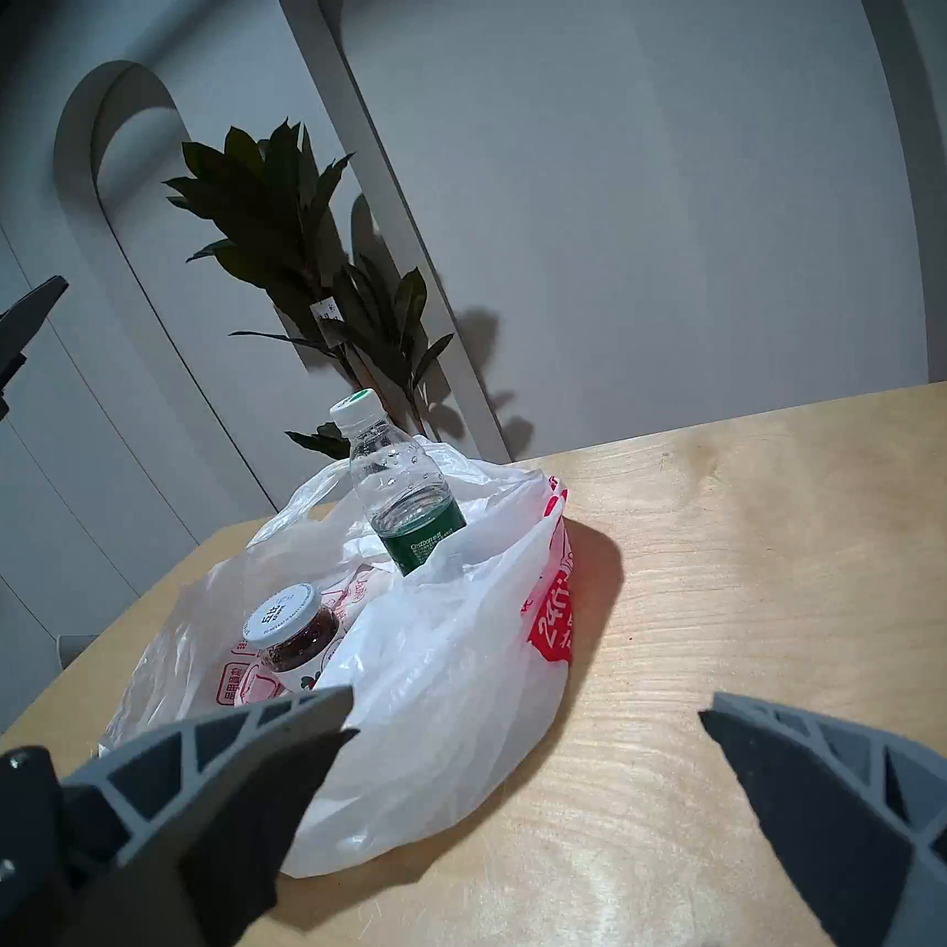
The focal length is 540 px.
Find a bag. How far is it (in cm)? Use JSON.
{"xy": [456, 658], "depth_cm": 27.9}
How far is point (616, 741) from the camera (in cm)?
28.0
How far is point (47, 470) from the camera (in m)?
2.21
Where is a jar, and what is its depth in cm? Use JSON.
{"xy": [295, 628], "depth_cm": 35.5}
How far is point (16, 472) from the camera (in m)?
2.13
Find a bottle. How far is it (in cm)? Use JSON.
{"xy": [402, 491], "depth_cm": 35.5}
